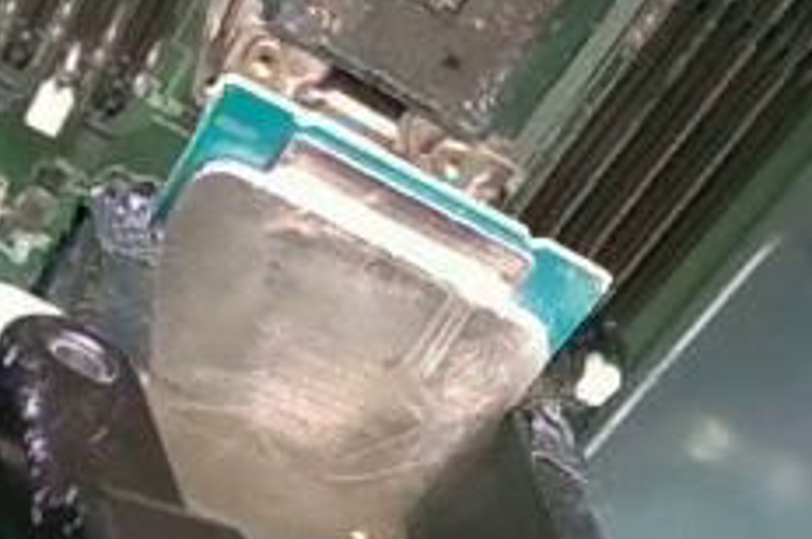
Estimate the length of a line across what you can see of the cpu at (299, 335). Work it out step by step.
Actual span ~ 3.9 cm
Endpoints: (158, 257), (474, 432)
Span in the image = sqrt((474 - 158)**2 + (432 - 257)**2) = 361 px
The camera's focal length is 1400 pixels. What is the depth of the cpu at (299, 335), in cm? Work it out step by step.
Depth = focal length * actual span / span in the image = 1400 * 3.9 / 361 = 15.1 cm
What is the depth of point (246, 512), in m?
0.158
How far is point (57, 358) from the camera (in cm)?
11.0
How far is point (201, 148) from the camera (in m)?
0.135
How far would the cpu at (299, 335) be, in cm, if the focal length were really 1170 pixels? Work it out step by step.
Depth = focal length * actual span / span in the image = 1170 * 3.9 / 361 = 12.6 cm
